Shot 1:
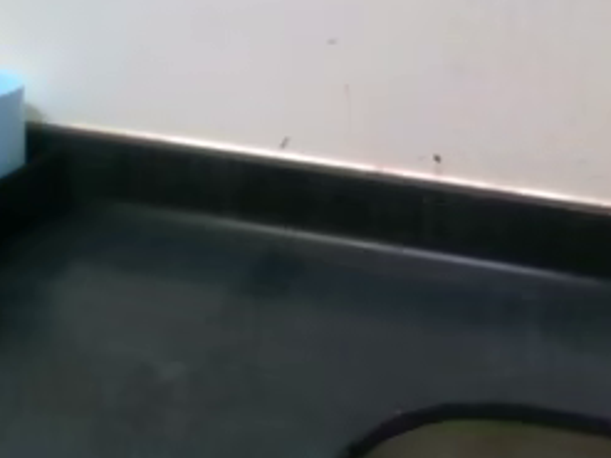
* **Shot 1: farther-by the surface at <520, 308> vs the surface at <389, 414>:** 9 cm
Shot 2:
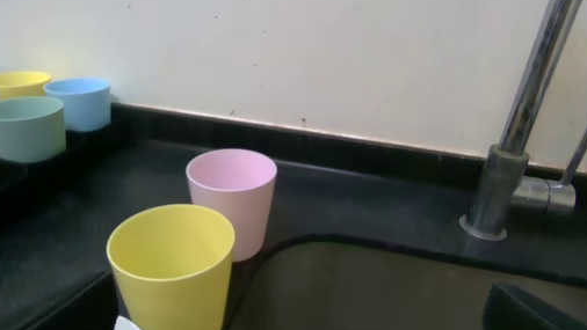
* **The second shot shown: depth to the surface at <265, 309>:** 34 cm
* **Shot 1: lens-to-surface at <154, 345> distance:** 42 cm
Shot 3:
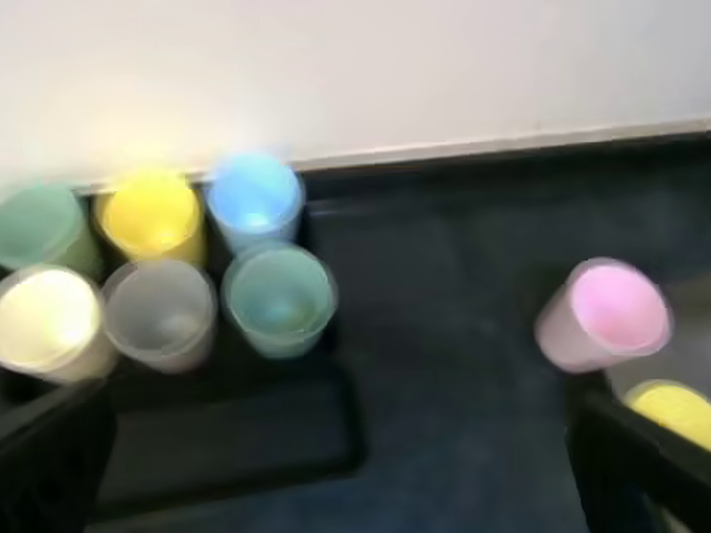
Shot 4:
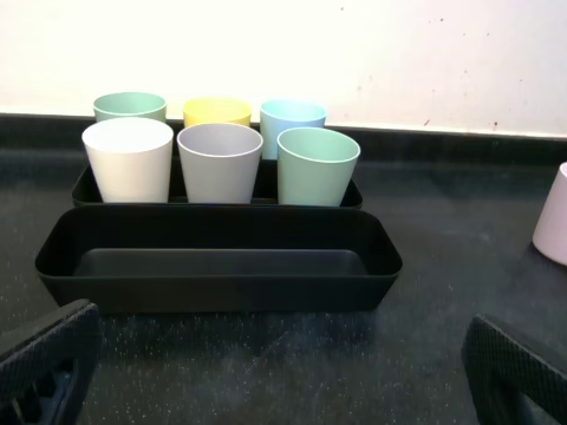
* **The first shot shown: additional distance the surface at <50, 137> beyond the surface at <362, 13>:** 8 cm
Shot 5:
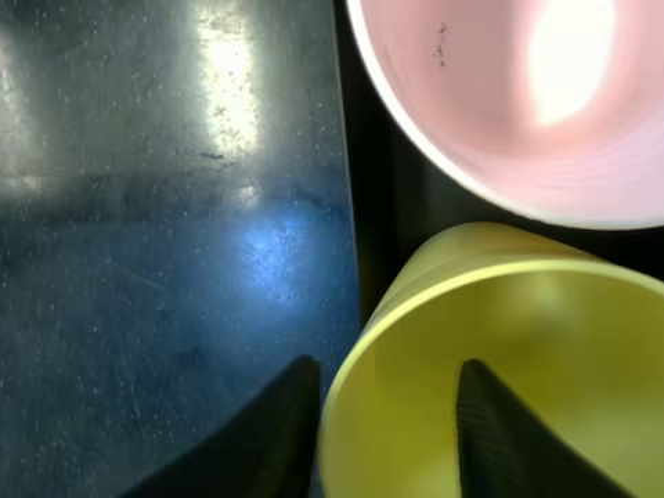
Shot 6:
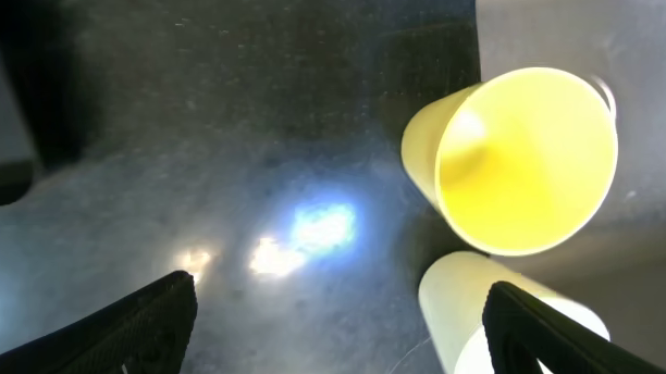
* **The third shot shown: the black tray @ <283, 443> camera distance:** 38 cm
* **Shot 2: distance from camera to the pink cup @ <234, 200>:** 30 cm
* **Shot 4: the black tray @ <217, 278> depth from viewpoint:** 27 cm
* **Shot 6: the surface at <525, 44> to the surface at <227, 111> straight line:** 19 cm
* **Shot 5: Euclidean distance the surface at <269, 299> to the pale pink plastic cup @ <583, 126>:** 12 cm
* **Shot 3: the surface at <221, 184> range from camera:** 40 cm
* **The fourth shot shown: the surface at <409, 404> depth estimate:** 24 cm
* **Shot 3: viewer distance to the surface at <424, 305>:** 47 cm
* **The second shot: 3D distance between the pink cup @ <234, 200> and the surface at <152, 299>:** 10 cm
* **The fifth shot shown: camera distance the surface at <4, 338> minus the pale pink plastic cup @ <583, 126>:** 6 cm
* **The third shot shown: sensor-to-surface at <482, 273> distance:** 50 cm
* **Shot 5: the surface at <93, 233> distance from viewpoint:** 17 cm
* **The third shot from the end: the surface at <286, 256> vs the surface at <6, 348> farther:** the surface at <286, 256>
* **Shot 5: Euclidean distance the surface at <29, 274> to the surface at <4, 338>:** 3 cm
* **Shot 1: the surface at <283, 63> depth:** 52 cm
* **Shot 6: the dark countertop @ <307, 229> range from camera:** 22 cm
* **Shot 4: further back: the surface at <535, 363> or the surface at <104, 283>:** the surface at <104, 283>
